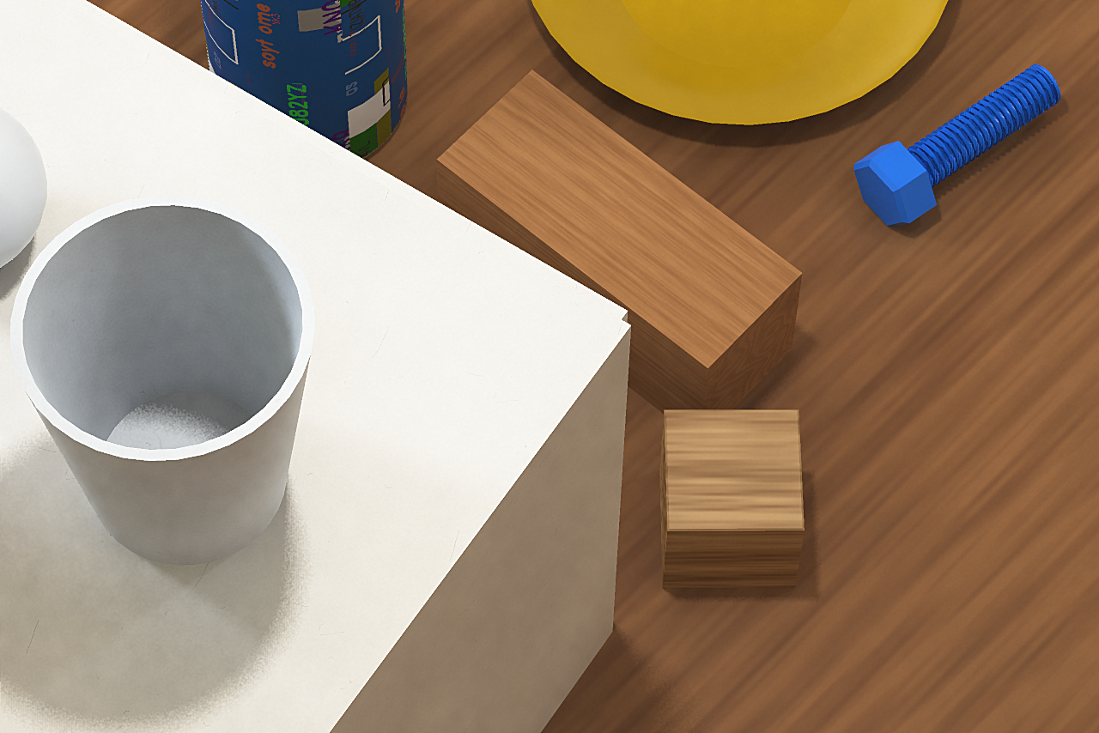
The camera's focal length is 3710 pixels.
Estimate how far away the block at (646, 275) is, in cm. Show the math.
Actual span ≈ 12.6 cm
Edges: (464, 134), (769, 371)
Span in pixels = sqrt((769 - 464)^2 + (371 - 134)^2) = 386 px
Distance from the camera = focal length * actual span / span in pixels = 3710 * 12.6 / 386 = 121.1 cm
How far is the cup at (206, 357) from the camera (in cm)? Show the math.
Actual span ≈ 7.1 cm
Edges: (56, 444), (311, 297)
Span in pixels = sqrt((311 - 56)^2 + (444 - 297)^2) = 294 px
Distance from the camera = focal length * actual span / span in pixels = 3710 * 7.1 / 294 = 89.6 cm
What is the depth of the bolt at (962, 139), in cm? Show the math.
Actual span ≈ 7.7 cm
Edges: (867, 203), (1054, 78)
Span in pixels = sqrt((1054 - 867)^2 + (203 - 78)^2) = 225 px
Distance from the camera = focal length * actual span / span in pixels = 3710 * 7.7 / 225 = 127.0 cm
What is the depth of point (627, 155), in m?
1.197
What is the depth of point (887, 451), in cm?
120.4
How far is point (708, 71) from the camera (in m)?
1.265
